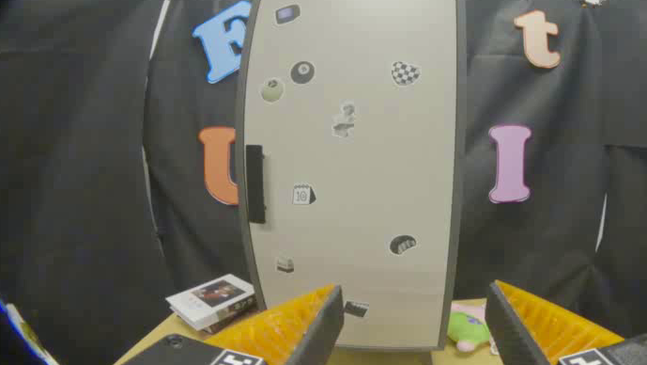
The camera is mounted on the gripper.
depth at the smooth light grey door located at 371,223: 50 centimetres.
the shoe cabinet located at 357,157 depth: 48 centimetres.
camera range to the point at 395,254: 50 centimetres.
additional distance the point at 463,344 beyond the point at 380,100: 15 centimetres.
